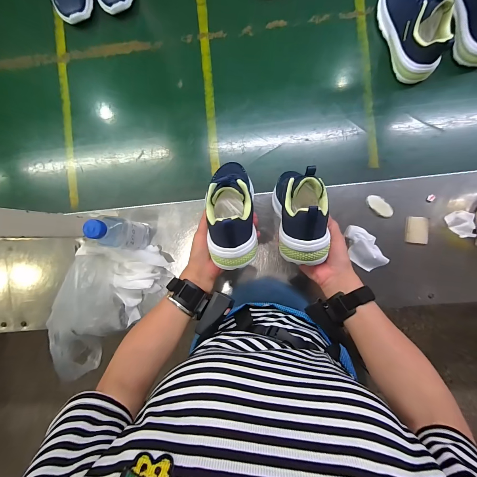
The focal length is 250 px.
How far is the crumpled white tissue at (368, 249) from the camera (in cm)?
52.5
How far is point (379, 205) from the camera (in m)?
0.53
